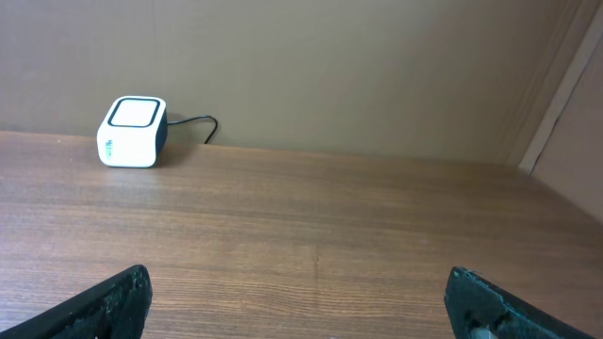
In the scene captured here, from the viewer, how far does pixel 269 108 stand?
61.2cm

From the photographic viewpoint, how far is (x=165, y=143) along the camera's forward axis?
0.604 meters

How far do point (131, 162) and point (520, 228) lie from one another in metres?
0.624

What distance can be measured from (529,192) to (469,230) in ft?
0.763

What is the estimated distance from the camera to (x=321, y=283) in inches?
12.86

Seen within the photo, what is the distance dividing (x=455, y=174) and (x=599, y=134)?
0.236 m

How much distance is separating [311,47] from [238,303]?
0.454 m

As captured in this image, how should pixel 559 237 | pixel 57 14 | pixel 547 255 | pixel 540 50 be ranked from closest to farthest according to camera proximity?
1. pixel 547 255
2. pixel 559 237
3. pixel 57 14
4. pixel 540 50

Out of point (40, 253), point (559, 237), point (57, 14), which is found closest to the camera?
point (40, 253)

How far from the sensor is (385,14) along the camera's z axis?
545 mm

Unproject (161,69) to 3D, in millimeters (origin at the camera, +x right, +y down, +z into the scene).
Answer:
(-258, -187, 573)

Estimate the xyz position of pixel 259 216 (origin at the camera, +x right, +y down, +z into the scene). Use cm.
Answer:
(-5.4, 6.6, 42.3)

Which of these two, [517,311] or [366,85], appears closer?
[517,311]

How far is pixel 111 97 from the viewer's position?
0.591m

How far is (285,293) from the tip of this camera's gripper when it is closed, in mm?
235

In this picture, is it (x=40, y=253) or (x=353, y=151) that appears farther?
(x=353, y=151)

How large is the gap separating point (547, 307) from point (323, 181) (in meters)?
0.331

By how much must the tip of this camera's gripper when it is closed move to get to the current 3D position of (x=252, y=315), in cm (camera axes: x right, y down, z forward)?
(-4.2, 10.3, 18.9)

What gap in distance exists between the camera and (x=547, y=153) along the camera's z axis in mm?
623

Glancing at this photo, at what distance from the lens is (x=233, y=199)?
0.455 m

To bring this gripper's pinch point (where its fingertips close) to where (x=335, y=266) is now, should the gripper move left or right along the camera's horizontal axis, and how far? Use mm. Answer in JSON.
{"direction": "right", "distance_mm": 43}

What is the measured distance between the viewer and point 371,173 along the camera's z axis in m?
0.579

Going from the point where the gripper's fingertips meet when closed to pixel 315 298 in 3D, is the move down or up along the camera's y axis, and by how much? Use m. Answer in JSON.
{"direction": "down", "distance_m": 0.097}

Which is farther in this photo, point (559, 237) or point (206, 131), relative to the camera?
point (206, 131)

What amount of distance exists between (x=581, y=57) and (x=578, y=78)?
37 mm

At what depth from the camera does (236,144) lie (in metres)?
0.643

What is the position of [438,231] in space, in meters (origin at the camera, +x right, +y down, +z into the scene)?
(0.200, 0.089, 0.434)
